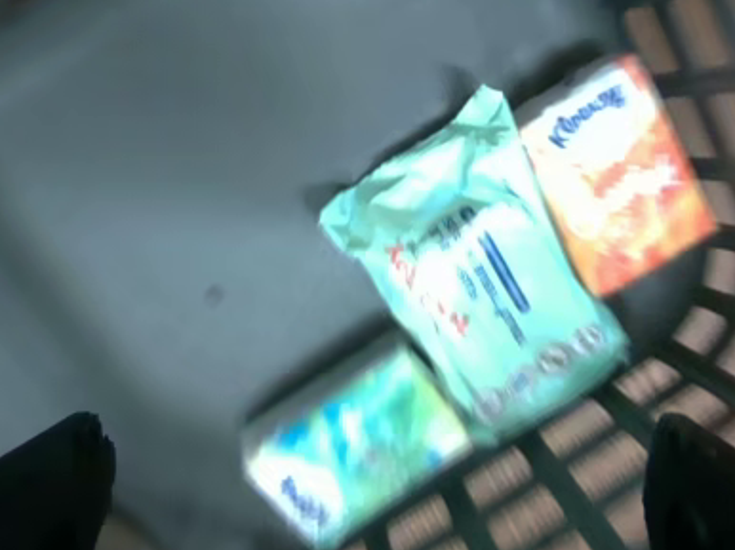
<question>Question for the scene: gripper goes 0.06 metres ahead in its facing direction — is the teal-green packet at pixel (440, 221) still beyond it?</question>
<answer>Yes.</answer>
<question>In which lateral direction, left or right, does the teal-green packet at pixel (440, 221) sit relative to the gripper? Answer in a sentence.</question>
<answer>From the hand's current position, the teal-green packet at pixel (440, 221) is to the right.</answer>
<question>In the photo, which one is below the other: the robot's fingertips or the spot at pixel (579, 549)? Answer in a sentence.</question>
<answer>In the photo, the spot at pixel (579, 549) is below the robot's fingertips.</answer>
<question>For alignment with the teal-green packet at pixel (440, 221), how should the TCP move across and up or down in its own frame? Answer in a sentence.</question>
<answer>Aligning the claw with the teal-green packet at pixel (440, 221) in the gripper's frame takes 0.033 metres to the right and 0.024 metres down.</answer>
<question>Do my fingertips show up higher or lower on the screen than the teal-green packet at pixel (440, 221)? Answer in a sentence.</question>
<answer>In the shot, the fingertips appear lower than the teal-green packet at pixel (440, 221).</answer>
